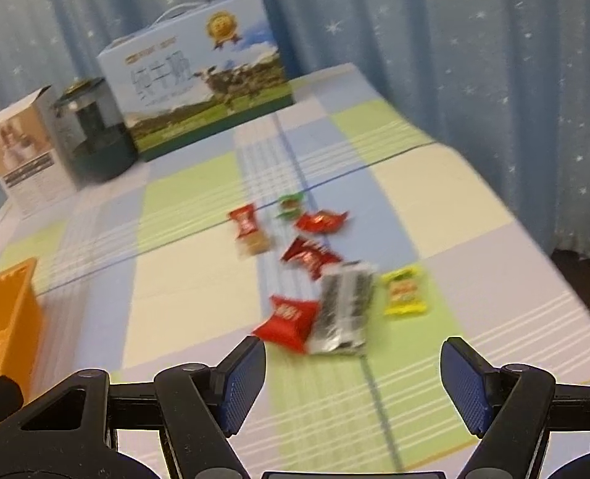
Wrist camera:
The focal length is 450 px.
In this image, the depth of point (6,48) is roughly 93.8 cm.
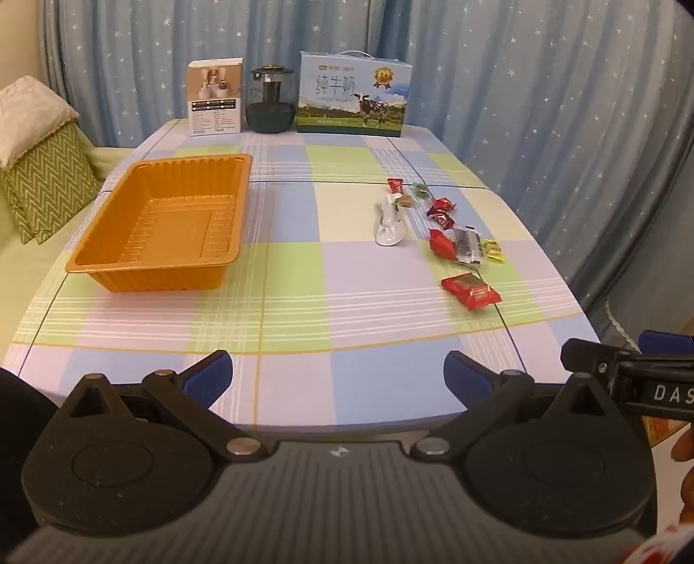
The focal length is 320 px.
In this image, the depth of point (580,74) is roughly 69.4 cm.
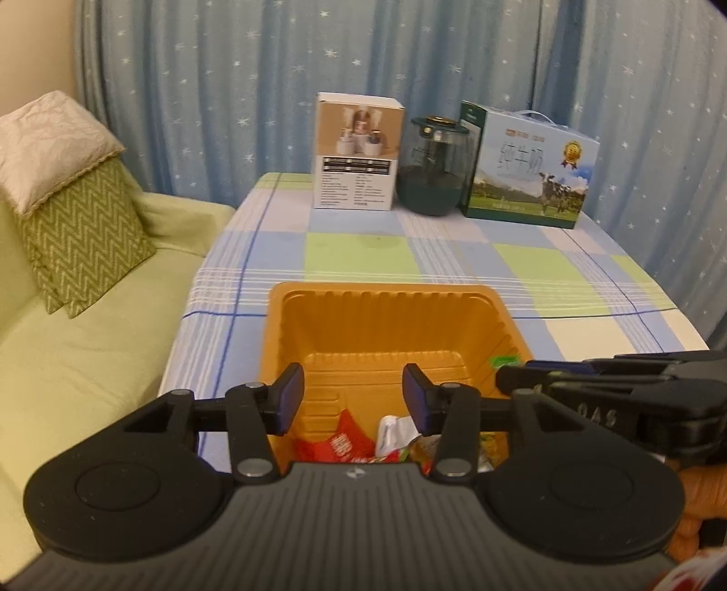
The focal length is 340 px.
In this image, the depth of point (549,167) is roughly 53.4 cm.
